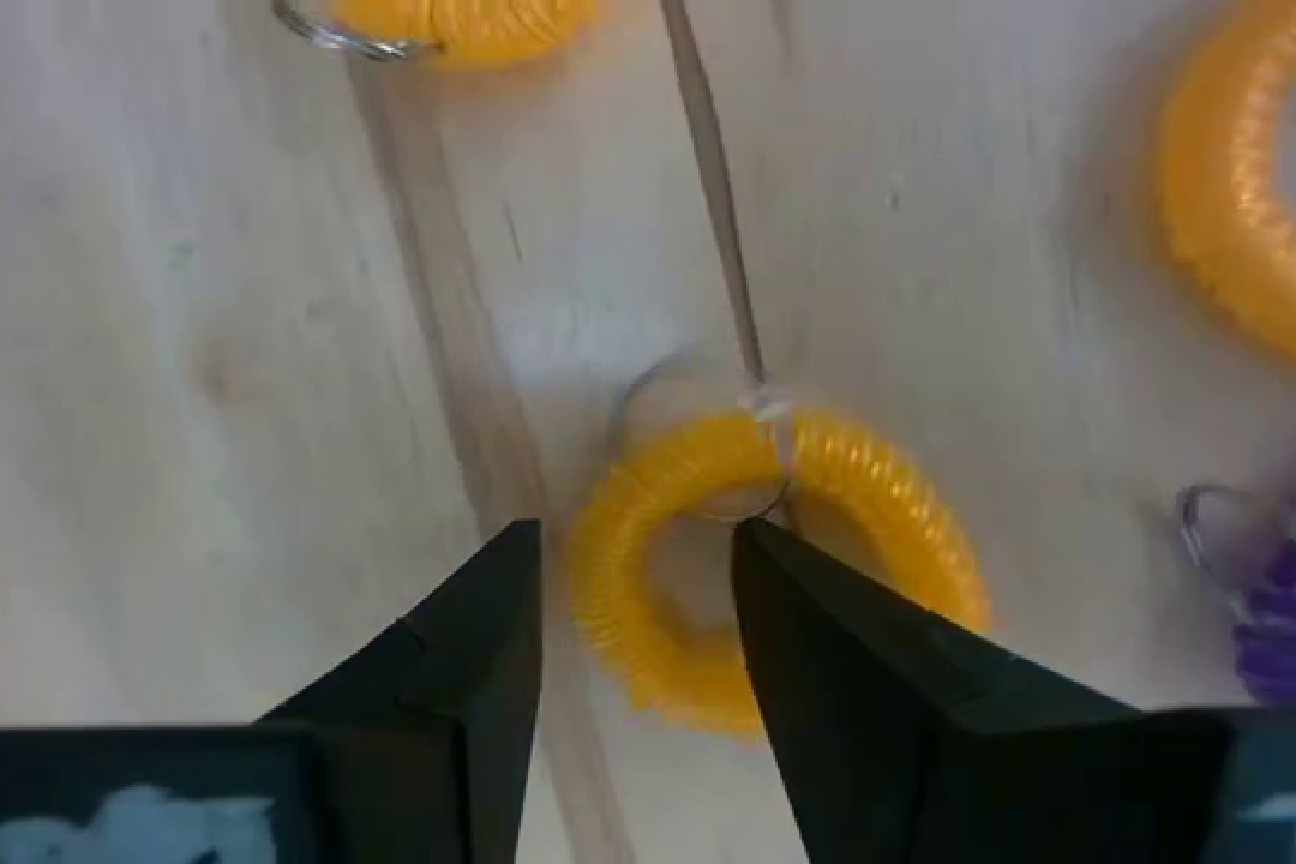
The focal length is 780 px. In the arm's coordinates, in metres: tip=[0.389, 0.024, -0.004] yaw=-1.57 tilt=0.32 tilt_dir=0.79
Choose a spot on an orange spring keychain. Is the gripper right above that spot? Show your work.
Orange spring keychain: at (1273, 279)
Where the gripper would land: (654, 558)
Offset right in the image ≈ 0.070 m
Offset up in the image ≈ 0.038 m
Image right, in the arm's axes = (cos(yaw), sin(yaw)) = (cos(-1.57), sin(-1.57)) = (0.001, -1.000)
Image up, in the arm's axes = (-sin(yaw), cos(yaw)) = (1.000, 0.001)
Move = offset right × image right + offset up × image up = 0.070 × (0.001, -1.000) + 0.038 × (1.000, 0.001) = (0.038, -0.070) m
Goal = tip + move = (0.389, 0.024) + (0.038, -0.070) = (0.427, -0.046) m
Length of the move = √(0.038² + (-0.070)²) = 0.080 m
Lined up (within 0.02 m)? 0.080 ≥ 0.02, so no
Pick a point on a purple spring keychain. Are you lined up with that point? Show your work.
Purple spring keychain: at (1290, 603)
Where the gripper would land: (654, 558)
Offset right in the image ≈ 0.077 m
Offset up in the image ≈ -0.001 m
Image right, in the arm's axes = (cos(yaw), sin(yaw)) = (cos(-1.57), sin(-1.57)) = (0.001, -1.000)
Image up, in the arm's axes = (-sin(yaw), cos(yaw)) = (1.000, 0.001)
Move = offset right × image right + offset up × image up = 0.077 × (0.001, -1.000) + (-0.001) × (1.000, 0.001) = (-0.001, -0.077) m
Goal = tip + move = (0.389, 0.024) + (-0.001, -0.077) = (0.388, -0.053) m
Length of the move = √((-0.001)² + (-0.077)²) = 0.077 m
Lined up (within 0.02 m)? 0.077 ≥ 0.02, so no
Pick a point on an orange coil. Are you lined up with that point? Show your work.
Orange coil: at (675, 663)
Where the gripper would land: (654, 558)
Offset right in the image ≈ 0.003 m
Offset up in the image ≈ -0.014 m
Image right, in the arm's axes = (cos(yaw), sin(yaw)) = (cos(-1.57), sin(-1.57)) = (0.001, -1.000)
Image up, in the arm's axes = (-sin(yaw), cos(yaw)) = (1.000, 0.001)
Move = offset right × image right + offset up × image up = 0.003 × (0.001, -1.000) + (-0.014) × (1.000, 0.001) = (-0.014, -0.003) m
Goal = tip + move = (0.389, 0.024) + (-0.014, -0.003) = (0.375, 0.021) m
Length of the move = √((-0.014)² + (-0.003)²) = 0.014 m
Lined up (within 0.02 m)? 0.014 < 0.02, so yes
